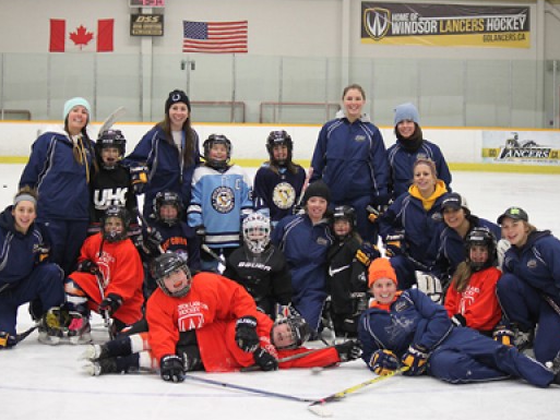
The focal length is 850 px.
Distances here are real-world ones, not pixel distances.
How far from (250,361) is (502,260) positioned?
4.66 ft

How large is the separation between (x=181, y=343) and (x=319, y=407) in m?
0.92

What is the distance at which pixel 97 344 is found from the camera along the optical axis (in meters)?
4.39

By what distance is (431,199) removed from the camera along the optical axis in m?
4.93

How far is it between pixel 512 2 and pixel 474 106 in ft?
11.0

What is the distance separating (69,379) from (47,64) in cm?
1553

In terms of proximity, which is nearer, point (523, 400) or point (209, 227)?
point (523, 400)

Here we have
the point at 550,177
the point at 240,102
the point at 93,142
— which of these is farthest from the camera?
the point at 240,102

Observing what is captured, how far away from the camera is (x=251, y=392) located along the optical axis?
359cm

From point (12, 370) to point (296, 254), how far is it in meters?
1.74

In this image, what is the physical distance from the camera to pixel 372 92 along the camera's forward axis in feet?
61.5

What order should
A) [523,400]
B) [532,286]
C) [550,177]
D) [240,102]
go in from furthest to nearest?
[240,102] > [550,177] > [532,286] > [523,400]

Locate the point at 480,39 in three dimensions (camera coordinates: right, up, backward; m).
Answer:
(4.73, 4.01, -20.18)

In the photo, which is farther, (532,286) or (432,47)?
(432,47)

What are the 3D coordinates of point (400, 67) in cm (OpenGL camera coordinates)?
(261, 311, -1859)

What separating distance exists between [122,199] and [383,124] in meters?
14.0

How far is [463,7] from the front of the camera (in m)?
20.2

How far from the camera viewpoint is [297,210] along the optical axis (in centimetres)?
549

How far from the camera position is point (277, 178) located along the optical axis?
18.0ft

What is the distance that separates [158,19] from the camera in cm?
1989

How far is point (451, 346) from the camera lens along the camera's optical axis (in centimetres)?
386

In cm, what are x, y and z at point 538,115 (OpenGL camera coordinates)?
(577, 212, -1913)

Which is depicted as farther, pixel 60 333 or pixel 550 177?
pixel 550 177
